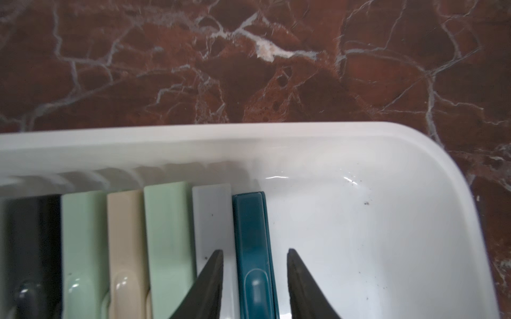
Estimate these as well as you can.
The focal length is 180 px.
lens-to-white storage box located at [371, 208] distance: 16 cm
left or right from the gripper to the white storage box: Right
